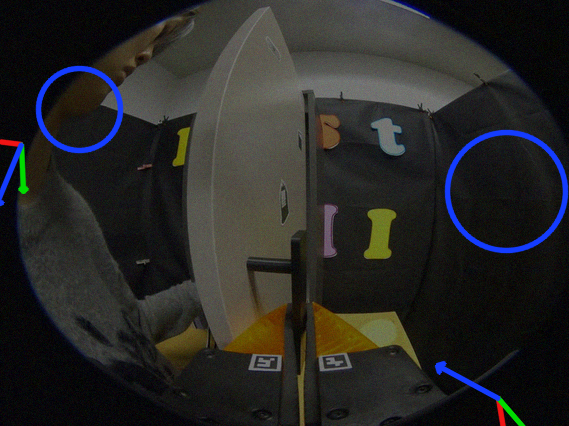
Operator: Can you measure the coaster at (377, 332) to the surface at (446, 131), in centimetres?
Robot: 114.6 cm
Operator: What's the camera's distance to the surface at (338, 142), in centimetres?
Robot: 86.7 cm
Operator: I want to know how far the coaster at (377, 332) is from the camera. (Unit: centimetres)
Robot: 53.4 cm
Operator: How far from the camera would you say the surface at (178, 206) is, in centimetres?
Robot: 101.2 cm
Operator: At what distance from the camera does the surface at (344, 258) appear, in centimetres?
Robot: 89.2 cm
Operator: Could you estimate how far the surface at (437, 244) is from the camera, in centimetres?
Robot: 73.6 cm
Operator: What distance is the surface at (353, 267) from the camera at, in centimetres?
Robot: 88.3 cm
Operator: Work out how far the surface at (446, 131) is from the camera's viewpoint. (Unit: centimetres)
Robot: 64.3 cm
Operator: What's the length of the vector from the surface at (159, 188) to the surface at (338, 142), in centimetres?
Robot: 110.2 cm
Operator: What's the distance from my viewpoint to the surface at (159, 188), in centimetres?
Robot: 102.8 cm
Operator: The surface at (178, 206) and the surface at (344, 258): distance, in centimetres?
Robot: 98.3 cm
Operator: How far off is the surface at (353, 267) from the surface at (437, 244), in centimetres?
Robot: 47.5 cm
